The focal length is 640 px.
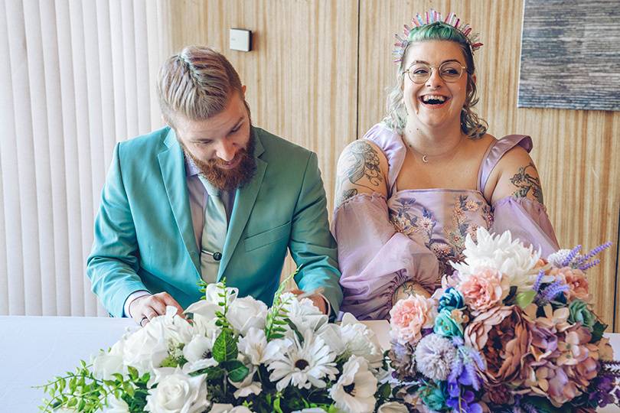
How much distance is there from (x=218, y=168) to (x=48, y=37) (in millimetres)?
1756

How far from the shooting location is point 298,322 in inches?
37.0

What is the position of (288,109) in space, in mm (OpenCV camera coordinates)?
(-110, -490, 3238)

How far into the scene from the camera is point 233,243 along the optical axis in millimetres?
1755

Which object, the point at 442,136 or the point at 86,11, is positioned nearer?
the point at 442,136

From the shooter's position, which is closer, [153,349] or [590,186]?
[153,349]

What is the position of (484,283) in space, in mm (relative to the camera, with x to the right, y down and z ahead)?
(256, 113, 939)

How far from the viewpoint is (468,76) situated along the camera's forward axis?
2.06 m

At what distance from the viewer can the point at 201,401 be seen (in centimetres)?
82

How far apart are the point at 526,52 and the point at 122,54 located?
191 centimetres

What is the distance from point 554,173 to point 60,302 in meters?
2.49

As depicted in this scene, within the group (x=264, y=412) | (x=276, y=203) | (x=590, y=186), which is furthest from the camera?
(x=590, y=186)

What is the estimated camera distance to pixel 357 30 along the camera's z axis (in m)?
3.10

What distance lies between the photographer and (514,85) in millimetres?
3002

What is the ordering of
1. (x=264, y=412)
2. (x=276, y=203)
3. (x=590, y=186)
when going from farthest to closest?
(x=590, y=186)
(x=276, y=203)
(x=264, y=412)

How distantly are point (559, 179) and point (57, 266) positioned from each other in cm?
248

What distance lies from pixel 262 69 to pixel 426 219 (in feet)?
5.23

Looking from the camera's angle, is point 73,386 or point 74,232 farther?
point 74,232

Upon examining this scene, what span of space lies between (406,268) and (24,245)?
2.17 m

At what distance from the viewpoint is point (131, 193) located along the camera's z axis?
70.2 inches

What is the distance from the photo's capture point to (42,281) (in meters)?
3.18

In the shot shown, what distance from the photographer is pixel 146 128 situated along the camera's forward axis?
317 cm

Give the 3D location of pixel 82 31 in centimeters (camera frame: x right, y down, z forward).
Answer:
(-108, -83, 304)
